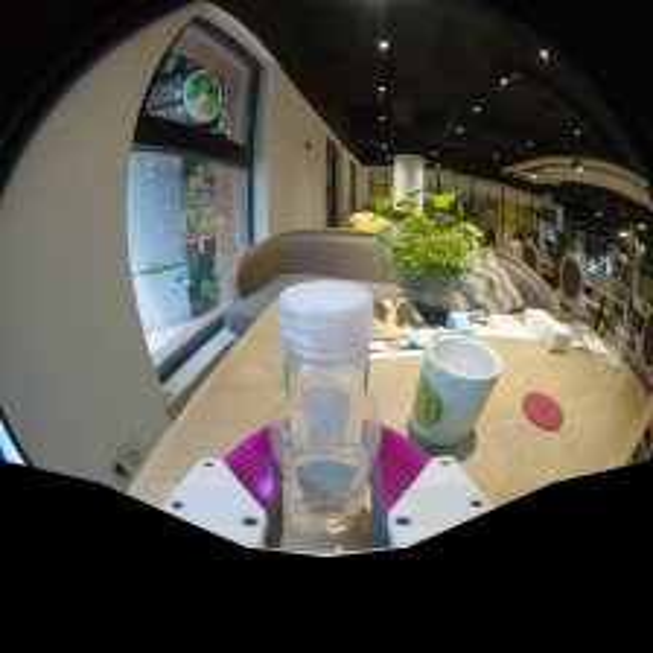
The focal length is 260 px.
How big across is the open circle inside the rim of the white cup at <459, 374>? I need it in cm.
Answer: about 8.1 cm
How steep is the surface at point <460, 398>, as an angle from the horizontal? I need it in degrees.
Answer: about 88°
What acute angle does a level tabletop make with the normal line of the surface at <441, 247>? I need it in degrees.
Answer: about 25°
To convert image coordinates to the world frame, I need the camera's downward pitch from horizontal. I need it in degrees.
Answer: about 25°
